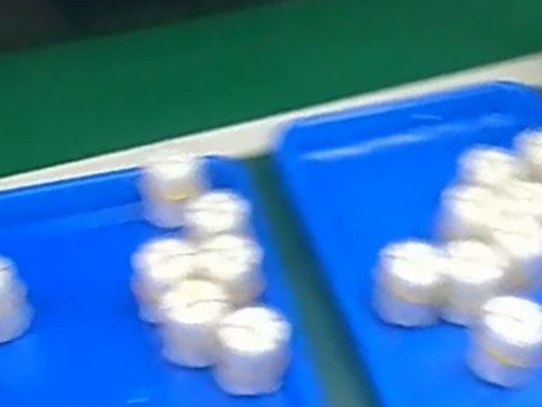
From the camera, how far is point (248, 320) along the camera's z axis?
549mm

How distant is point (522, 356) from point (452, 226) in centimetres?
11.4

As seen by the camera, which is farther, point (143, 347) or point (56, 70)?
point (56, 70)

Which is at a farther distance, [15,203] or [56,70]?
[56,70]

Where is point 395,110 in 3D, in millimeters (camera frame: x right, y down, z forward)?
(114, -86, 768)

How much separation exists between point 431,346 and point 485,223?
0.324ft

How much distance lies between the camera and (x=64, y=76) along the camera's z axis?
103.5 cm

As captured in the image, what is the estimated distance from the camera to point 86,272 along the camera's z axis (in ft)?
2.148

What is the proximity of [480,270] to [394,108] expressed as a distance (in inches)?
9.07

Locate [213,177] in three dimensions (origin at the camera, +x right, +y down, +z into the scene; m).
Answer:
(-0.045, -0.020, 0.647)

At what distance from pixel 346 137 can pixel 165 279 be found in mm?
246

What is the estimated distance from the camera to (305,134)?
735 millimetres

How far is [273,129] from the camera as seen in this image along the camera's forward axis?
751 millimetres

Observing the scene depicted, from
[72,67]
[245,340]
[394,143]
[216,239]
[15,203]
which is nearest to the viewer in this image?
[245,340]

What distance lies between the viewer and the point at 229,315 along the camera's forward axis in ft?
1.801

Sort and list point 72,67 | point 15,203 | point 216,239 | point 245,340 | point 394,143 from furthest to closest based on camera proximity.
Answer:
point 72,67 → point 394,143 → point 15,203 → point 216,239 → point 245,340

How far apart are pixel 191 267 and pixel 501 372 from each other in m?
0.234

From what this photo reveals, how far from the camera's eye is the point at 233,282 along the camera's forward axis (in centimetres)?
58.1

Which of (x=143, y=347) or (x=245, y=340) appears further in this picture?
(x=143, y=347)

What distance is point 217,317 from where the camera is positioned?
55.3 cm

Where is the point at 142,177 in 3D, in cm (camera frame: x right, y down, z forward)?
(-10.6, -2.1, 68.1)

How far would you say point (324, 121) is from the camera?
74.8 centimetres

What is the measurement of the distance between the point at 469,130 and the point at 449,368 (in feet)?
0.804
